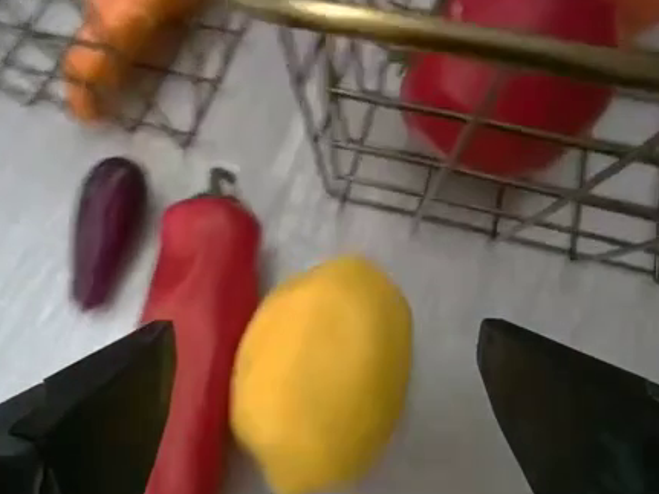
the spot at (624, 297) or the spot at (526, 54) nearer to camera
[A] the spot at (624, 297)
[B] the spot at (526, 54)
[B] the spot at (526, 54)
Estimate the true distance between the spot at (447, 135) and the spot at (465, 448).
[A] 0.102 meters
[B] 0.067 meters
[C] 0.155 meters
[A] 0.102 meters
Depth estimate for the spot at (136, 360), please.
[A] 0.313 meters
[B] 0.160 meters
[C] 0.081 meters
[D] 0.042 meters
[C] 0.081 meters
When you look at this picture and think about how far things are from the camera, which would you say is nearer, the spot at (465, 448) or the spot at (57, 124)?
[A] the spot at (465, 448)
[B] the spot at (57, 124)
[A] the spot at (465, 448)
